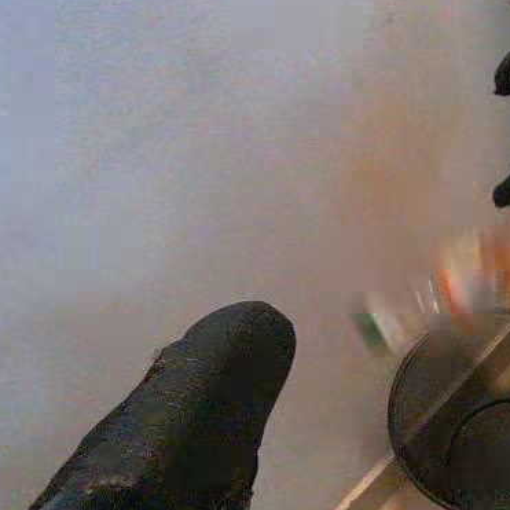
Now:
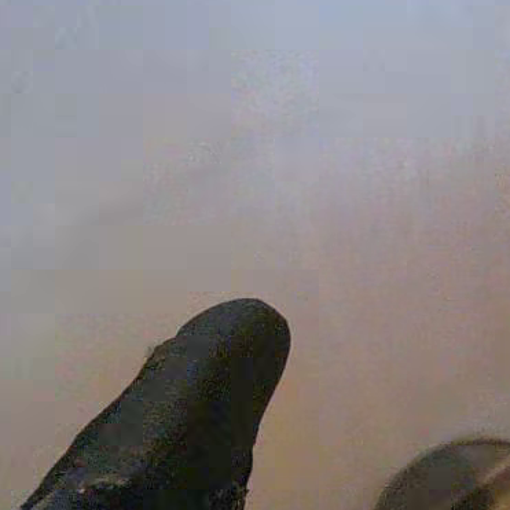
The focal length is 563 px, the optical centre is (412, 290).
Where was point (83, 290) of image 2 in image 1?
[109, 205]
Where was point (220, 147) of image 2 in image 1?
[184, 68]
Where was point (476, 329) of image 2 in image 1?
[433, 209]
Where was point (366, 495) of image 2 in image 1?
[380, 383]
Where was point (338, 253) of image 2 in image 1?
[298, 150]
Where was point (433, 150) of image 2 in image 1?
[351, 47]
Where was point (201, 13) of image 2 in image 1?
out of view
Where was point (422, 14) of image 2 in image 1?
out of view
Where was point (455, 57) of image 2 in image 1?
out of view
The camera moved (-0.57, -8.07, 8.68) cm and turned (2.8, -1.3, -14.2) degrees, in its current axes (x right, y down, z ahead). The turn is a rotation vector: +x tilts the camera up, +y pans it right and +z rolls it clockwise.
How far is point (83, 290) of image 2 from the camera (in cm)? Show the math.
Same point in image 1: (109, 205)
Lens distortion: small
Without the rotation = (109, 205) rotated by (-2.8, 1.3, 14.2) degrees = (154, 165)
Disparity in y = 165 − 290 = -125 px
Pixels from centre = 165 − 290 = -125 px
Depth = (focal length × move down − pixels from centre × move ahead) ÷ disparity = (563 × (-8.07) − (-125) × 8.68) ÷ (-125) = (-4543.41 − (-1085)) ÷ (-125) = -3458.41 ÷ (-125) = 27.7 cm
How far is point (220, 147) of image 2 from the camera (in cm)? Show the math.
Same point in image 1: (184, 68)
Lens distortion: small
Without the rotation = (184, 68) rotated by (-2.8, 1.3, 14.2) degrees = (259, 55)
Disparity in y = 55 − 147 = -92 px
Pixels from centre = 55 − 290 = -235 px
Depth = (focal length × move down − pixels from centre × move ahead) ÷ disparity = (563 × (-8.07) − (-235) × 8.68) ÷ (-92) = (-4543.41 − (-2039.8)) ÷ (-92) = -2503.61 ÷ (-92) = 27.2 cm
